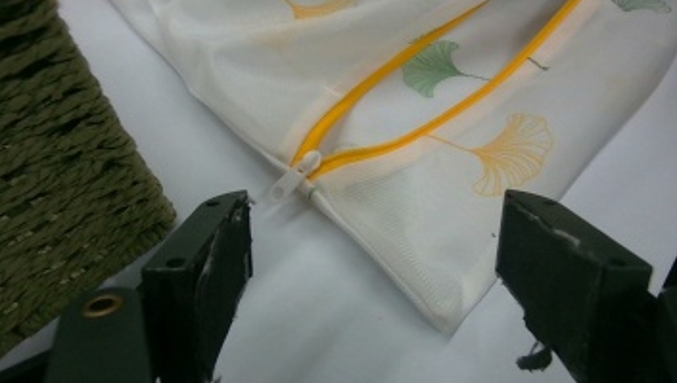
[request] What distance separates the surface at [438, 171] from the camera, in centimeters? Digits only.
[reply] 19.7
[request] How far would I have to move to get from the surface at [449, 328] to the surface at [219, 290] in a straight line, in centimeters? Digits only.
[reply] 10.4
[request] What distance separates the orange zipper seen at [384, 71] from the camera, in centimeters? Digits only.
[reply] 23.5
